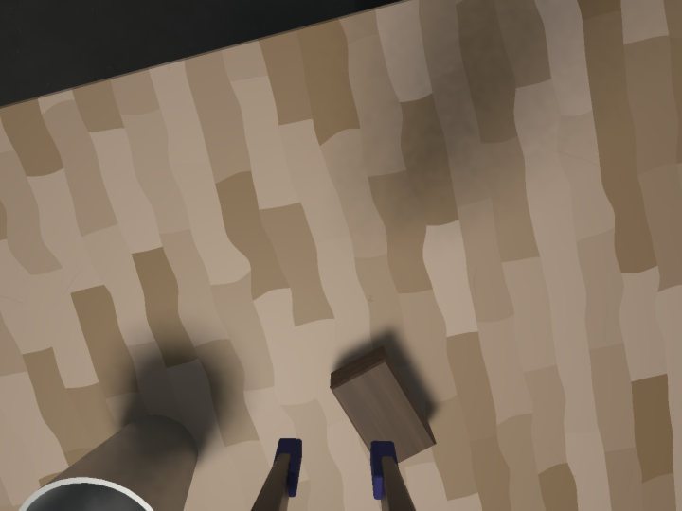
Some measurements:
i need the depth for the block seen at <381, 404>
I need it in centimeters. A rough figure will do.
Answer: 25 centimeters
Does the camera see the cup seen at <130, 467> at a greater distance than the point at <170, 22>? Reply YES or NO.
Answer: NO
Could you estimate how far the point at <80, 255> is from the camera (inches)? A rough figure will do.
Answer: 10 inches
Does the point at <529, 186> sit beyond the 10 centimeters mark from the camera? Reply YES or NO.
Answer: YES
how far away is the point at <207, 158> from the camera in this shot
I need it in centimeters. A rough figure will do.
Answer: 25 centimeters
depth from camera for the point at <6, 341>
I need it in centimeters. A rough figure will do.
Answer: 27 centimeters
